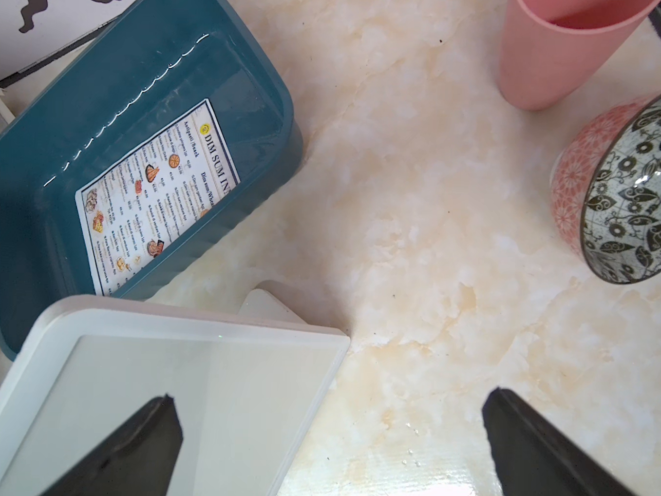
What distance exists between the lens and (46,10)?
1.445 ft

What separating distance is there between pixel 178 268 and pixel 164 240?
51 millimetres

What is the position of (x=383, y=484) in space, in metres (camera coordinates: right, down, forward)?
(0.043, 0.177, 0.275)

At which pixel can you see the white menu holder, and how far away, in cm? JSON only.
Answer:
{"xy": [242, 404], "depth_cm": 20.7}

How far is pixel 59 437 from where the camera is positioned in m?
0.133

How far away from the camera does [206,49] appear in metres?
0.374

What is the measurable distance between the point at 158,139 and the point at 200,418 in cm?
31.2

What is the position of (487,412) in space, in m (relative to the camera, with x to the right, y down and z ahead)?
(0.048, 0.046, 0.102)

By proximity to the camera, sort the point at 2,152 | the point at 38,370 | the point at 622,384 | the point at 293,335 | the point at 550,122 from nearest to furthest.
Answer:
the point at 38,370 < the point at 293,335 < the point at 622,384 < the point at 550,122 < the point at 2,152

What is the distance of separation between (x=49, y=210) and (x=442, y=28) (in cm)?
49.4

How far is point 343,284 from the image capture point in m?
0.305

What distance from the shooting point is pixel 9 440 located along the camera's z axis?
0.397ft

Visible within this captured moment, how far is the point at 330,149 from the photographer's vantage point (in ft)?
1.066

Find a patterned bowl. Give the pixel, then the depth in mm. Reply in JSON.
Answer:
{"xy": [644, 182], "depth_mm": 242}

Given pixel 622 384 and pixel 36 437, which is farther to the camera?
pixel 622 384

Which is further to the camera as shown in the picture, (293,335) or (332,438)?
(332,438)

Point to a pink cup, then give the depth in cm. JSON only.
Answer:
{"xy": [574, 31], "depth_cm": 17.8}

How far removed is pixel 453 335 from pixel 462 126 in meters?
0.173

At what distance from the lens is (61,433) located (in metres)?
0.133

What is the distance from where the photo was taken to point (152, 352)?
5.66 inches
